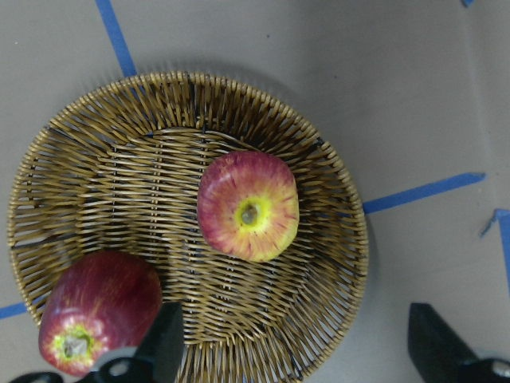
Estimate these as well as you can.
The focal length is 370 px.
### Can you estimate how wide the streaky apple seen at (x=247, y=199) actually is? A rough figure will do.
0.06 metres.

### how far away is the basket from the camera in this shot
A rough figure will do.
0.27 metres.

